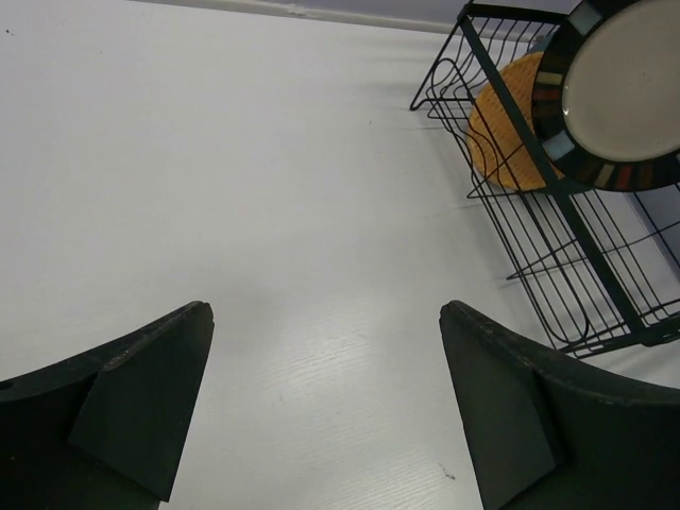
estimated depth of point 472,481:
16.1 inches
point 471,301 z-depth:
19.7 inches
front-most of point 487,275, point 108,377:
point 108,377
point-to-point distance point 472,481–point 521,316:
8.2 inches
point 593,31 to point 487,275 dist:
11.5 inches
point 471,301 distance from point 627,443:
18.1 inches
